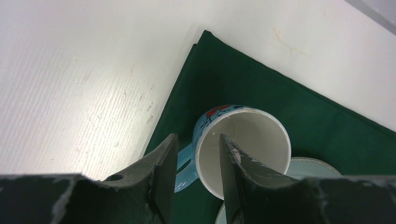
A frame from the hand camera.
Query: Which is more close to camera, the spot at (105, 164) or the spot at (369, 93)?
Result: The spot at (105, 164)
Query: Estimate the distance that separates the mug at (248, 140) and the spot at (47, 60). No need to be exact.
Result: ~241mm
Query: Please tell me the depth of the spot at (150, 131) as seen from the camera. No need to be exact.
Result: ~256mm
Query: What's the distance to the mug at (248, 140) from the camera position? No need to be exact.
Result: ~220mm
